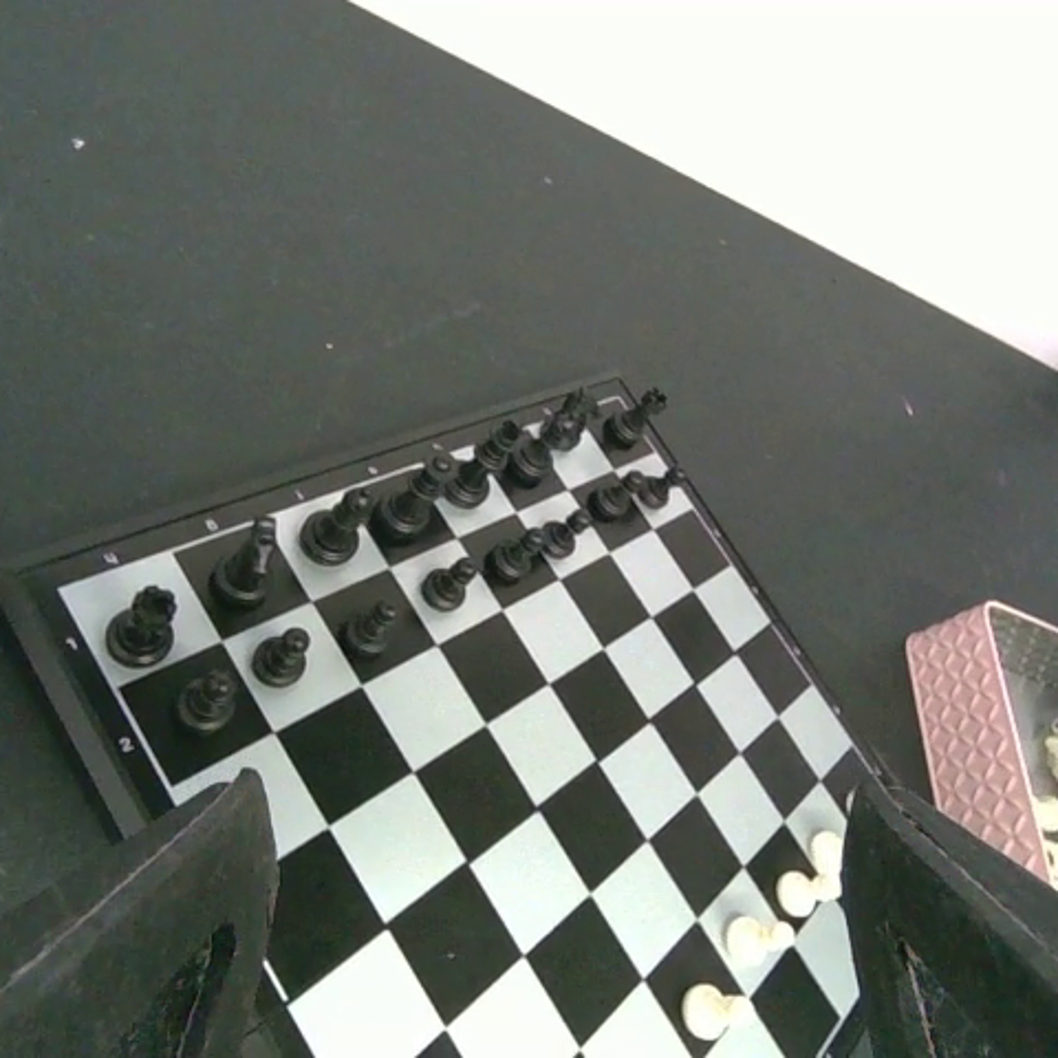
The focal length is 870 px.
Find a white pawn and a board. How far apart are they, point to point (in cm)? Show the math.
White pawn: pixel (708, 1012), depth ≈ 27.5 cm
Board: pixel (532, 805), depth ≈ 28.5 cm
Offset in the image plane ≈ 8.6 cm
Depth offset = 28.5 - 27.5 = 1.0 cm
Distance = √(offset in the image plane² + depth offset²) = √(8.6² + 1.0²) = 8.7 cm
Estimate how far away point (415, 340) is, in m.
0.378
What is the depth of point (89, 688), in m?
0.231
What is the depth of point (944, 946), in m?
0.071
